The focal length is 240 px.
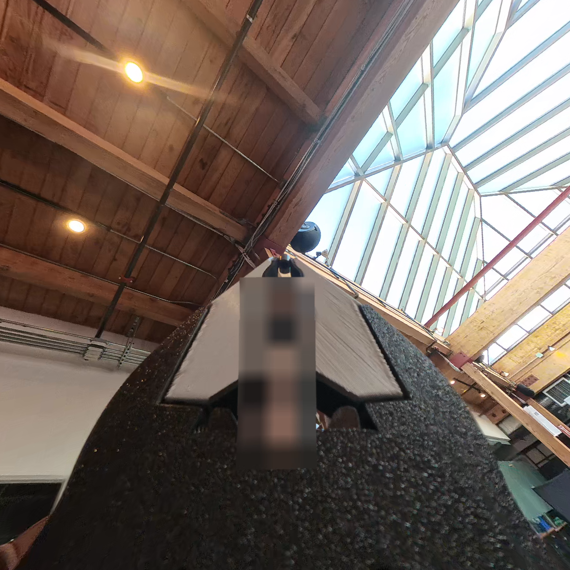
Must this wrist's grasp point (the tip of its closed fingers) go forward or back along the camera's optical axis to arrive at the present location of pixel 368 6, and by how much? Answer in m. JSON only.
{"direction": "forward", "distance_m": 1.995}

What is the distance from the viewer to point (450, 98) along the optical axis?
4.047 m

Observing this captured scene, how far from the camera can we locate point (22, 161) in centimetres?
196.0

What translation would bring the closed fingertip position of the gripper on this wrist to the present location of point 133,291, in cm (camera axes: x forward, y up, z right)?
(263.9, -9.5, -177.2)

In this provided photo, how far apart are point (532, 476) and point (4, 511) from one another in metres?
8.121

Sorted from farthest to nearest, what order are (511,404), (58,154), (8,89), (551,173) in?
1. (551,173)
2. (511,404)
3. (58,154)
4. (8,89)

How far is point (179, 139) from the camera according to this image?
2.221 metres

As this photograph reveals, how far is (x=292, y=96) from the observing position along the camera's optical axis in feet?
6.947

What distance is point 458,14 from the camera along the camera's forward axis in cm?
326.3

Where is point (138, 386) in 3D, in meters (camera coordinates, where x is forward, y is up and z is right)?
(0.066, -0.028, -0.040)

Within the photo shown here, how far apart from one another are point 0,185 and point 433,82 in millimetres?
5555

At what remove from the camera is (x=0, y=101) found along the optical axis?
62.43 inches

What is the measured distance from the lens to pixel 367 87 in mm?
2047

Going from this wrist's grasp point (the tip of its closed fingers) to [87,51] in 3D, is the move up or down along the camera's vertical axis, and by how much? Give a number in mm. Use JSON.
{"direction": "up", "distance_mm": 1722}

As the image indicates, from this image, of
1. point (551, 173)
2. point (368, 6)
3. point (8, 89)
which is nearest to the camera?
point (8, 89)

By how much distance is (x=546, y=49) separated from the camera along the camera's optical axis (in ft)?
12.172

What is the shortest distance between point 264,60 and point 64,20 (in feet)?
4.517

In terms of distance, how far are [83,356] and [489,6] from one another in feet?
22.626

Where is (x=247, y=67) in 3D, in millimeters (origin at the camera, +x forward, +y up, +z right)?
(2096, 1909, -327)

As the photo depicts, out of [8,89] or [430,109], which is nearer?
[8,89]

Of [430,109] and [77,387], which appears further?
[430,109]

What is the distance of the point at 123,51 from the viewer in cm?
183.2

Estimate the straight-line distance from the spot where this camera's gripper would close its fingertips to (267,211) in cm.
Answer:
252.5

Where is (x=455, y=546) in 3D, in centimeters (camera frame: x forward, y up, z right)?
(3.8, -4.2, 2.7)

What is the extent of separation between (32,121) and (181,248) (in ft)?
4.646

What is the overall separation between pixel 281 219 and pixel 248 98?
1122 mm

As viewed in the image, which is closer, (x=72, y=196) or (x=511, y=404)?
(x=72, y=196)
